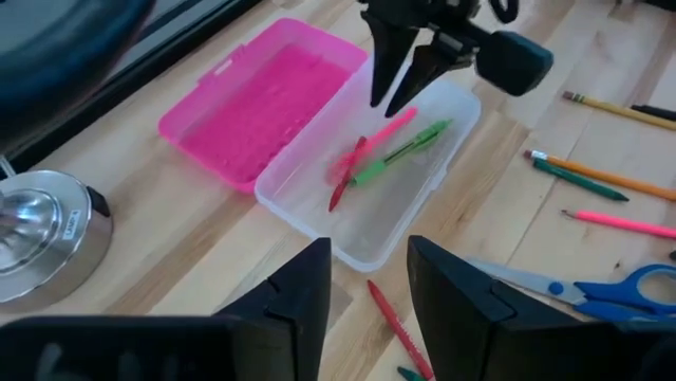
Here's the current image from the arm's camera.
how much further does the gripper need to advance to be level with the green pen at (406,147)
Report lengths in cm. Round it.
approximately 25 cm

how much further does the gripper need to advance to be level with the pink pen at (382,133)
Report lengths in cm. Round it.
approximately 27 cm

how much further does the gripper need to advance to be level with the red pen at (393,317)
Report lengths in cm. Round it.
approximately 13 cm

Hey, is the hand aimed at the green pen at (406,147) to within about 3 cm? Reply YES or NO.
NO

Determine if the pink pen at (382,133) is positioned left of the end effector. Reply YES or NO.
NO

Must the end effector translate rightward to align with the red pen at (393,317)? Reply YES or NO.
YES

